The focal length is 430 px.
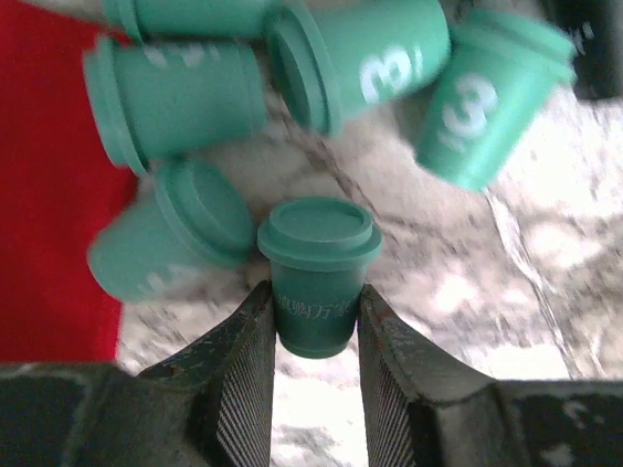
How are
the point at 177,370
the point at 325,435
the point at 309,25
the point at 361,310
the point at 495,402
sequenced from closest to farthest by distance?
1. the point at 495,402
2. the point at 177,370
3. the point at 309,25
4. the point at 361,310
5. the point at 325,435

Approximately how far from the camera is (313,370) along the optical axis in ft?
0.523

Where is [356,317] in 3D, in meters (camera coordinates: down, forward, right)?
(0.027, 0.138, 0.014)

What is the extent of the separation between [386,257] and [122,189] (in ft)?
0.297

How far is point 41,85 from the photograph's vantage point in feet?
0.438

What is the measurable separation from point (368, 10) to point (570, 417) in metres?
0.103

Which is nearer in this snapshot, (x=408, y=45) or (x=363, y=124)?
(x=408, y=45)

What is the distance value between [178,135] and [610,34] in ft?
0.378

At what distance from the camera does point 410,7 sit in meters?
0.109

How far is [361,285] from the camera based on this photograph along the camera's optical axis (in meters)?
0.131

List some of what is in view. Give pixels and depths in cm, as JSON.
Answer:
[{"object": "red cloth", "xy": [27, 139], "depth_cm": 13.8}, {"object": "white marble-patterned table", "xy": [590, 305], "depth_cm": 15.4}]

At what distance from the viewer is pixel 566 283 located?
0.152m

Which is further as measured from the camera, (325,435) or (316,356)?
(325,435)

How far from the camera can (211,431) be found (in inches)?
2.41

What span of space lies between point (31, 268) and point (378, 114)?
12.6cm

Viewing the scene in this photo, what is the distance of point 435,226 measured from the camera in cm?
14.7

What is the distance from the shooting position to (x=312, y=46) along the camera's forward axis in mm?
103

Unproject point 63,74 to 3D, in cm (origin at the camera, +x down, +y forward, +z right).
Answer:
(-4.8, 13.3, -7.5)
